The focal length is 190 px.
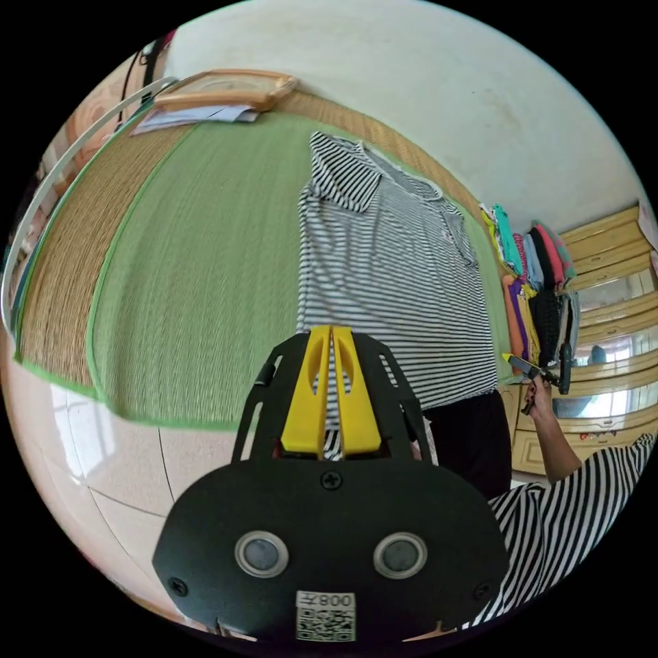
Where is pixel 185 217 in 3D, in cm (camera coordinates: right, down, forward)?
(-20.6, -16.4, 19.1)

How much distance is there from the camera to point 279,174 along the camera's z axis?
262mm

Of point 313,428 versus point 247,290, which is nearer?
point 313,428

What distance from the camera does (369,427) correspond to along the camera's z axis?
0.221 feet

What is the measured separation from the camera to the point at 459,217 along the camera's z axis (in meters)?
0.506

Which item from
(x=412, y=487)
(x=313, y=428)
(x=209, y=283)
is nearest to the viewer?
(x=412, y=487)

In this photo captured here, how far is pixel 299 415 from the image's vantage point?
71 millimetres

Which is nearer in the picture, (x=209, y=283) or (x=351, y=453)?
(x=351, y=453)

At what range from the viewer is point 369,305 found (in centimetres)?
29.1

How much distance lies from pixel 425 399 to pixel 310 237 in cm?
33.5

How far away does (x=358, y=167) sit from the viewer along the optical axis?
33.2cm

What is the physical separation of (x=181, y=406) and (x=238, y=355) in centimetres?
9.0

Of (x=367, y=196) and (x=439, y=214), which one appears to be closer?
(x=367, y=196)

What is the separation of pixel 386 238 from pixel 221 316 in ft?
1.031

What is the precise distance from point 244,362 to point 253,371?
0.049ft

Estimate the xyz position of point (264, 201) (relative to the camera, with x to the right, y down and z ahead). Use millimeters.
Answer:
(-105, -208, 246)

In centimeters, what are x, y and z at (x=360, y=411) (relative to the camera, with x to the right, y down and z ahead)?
(1.1, 3.1, 7.3)

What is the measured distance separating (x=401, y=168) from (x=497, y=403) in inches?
30.13

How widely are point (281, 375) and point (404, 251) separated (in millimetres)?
366

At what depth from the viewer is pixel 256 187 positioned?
24.2 centimetres

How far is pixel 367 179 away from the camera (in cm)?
34.1

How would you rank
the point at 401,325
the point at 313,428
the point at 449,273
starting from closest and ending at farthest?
the point at 313,428
the point at 401,325
the point at 449,273

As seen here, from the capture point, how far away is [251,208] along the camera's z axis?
236mm
